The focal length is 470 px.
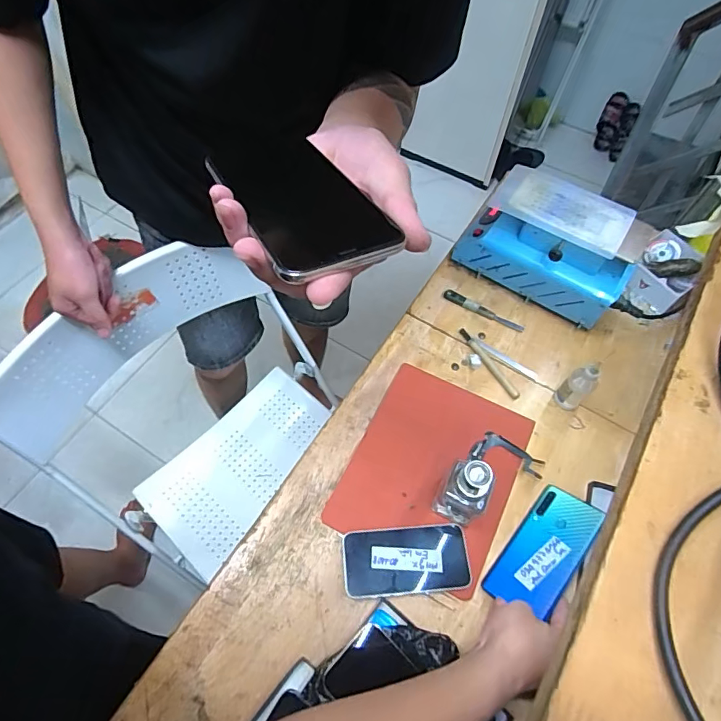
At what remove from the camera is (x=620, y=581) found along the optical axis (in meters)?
0.197

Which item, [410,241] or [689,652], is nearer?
[689,652]

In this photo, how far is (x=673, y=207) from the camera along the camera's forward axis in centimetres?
123.1

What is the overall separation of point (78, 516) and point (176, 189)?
39.57 inches

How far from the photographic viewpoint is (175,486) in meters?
0.888

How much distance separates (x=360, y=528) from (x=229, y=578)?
0.535 ft

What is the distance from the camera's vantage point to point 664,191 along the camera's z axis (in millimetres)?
1221

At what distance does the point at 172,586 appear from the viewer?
112.9 centimetres

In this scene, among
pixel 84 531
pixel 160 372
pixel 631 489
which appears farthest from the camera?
pixel 160 372

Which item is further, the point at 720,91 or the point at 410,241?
the point at 720,91

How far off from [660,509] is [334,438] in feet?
1.489

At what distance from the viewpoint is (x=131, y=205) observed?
0.646m

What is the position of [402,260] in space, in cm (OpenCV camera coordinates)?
(14.5, -34.3, 161.7)

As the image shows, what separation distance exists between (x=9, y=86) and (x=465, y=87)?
169.6cm

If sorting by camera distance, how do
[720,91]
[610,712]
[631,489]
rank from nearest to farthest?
[610,712]
[631,489]
[720,91]

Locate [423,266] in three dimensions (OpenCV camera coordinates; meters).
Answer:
(0.217, -0.323, 1.611)

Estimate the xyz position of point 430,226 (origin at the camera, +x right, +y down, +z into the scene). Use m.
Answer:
(0.254, -0.484, 1.703)

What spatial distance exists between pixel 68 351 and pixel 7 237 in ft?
4.377

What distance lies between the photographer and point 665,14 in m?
1.405

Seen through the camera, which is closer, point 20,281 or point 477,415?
point 477,415

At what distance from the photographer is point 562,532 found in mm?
549

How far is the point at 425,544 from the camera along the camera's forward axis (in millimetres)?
552

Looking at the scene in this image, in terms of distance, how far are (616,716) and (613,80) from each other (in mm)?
2004
